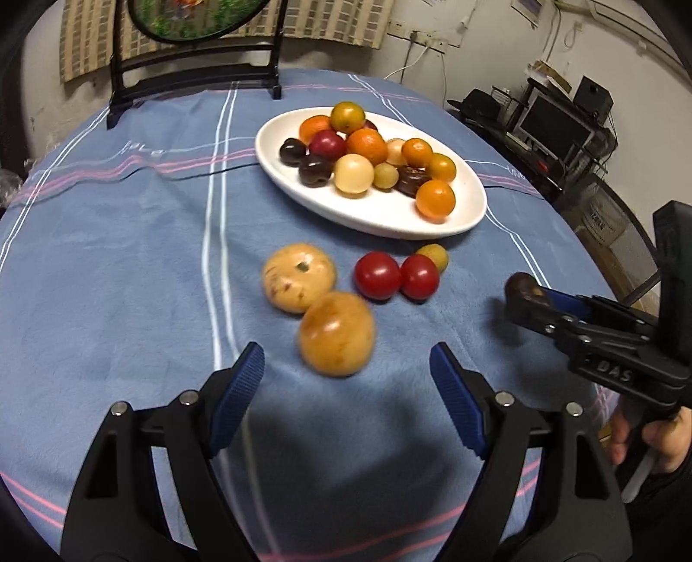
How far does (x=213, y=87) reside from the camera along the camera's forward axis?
0.414 m

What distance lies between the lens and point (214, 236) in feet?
0.580

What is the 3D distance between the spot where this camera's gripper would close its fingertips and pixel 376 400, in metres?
0.041

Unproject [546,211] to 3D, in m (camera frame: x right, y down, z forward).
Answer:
(0.344, -0.108, 0.351)

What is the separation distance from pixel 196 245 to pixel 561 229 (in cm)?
50.0

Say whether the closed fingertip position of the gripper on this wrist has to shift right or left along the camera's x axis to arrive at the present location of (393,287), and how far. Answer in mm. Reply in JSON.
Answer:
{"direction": "right", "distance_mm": 32}

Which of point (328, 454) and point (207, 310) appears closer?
point (328, 454)

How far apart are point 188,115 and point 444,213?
15.15 inches

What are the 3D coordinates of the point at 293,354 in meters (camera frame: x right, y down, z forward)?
(-0.030, 0.046, 0.145)

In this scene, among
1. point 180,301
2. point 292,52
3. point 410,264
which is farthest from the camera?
point 292,52

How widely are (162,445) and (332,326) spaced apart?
0.091 metres

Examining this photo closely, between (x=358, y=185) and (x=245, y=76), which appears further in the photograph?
(x=245, y=76)

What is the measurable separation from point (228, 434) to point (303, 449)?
2.35 inches

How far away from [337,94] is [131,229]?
0.464 meters

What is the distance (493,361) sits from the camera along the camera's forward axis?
0.167 metres

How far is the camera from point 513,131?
48.39 inches

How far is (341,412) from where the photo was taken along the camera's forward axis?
0.424 ft

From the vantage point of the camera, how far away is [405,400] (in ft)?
0.459

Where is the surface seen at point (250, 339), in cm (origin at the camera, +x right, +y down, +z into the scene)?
(-5.5, 3.7, 14.2)

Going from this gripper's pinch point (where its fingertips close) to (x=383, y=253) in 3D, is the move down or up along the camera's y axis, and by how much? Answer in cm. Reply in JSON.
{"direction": "up", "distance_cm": 4.9}

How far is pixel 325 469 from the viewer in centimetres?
10.7

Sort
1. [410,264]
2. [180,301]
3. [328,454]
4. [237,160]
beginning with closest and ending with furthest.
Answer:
[328,454], [180,301], [410,264], [237,160]

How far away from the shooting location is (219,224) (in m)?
0.197

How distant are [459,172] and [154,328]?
13.87 inches

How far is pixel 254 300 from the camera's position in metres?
0.156

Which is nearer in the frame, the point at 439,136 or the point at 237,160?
the point at 237,160

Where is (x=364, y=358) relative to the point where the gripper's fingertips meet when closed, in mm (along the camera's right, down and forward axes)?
(10, 8, 0)
